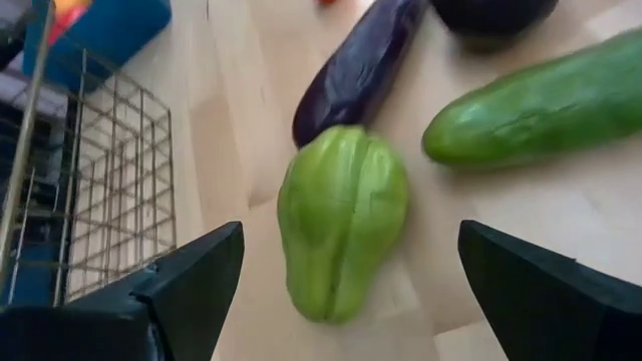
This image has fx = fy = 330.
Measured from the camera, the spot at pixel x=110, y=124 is 38.9 cm away.
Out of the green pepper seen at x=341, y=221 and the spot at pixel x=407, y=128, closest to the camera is the green pepper seen at x=341, y=221.
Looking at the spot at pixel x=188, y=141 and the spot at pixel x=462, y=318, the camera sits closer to the spot at pixel x=462, y=318.
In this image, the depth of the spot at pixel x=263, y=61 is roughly 29.4 cm.
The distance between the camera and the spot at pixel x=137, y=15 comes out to 37.6 cm.
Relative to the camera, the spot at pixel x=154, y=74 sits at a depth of 37.9 cm.
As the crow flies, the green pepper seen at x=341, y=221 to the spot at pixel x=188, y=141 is 21.5 cm.
